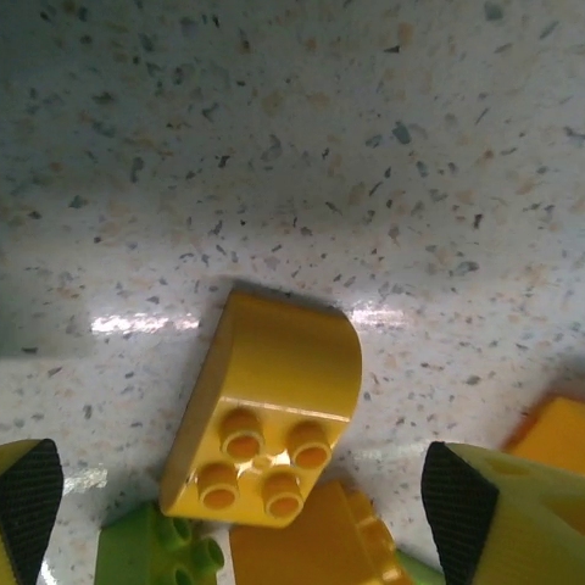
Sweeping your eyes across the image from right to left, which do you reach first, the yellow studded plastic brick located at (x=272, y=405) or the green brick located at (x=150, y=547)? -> the yellow studded plastic brick
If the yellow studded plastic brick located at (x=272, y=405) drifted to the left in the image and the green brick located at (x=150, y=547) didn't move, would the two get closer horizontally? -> yes
